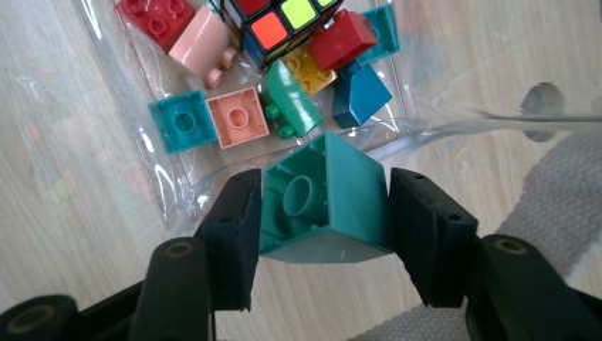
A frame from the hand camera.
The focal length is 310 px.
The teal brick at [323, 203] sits 3.1 inches from the camera.
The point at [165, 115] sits 7.3 inches from the camera.
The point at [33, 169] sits 7.4 inches from the camera.
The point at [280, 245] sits 3.3 inches from the camera.
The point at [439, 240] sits 2.7 inches from the camera.
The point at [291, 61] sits 7.8 inches from the camera.
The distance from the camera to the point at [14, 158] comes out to 7.3 inches.
